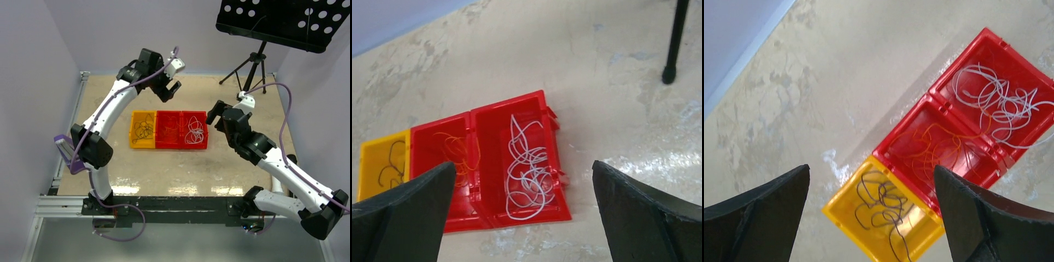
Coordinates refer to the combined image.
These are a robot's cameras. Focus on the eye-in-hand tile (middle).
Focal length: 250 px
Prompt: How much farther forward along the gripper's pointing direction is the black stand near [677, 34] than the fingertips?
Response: Approximately 8.2 in.

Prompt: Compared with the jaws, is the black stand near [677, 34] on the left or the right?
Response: Right.

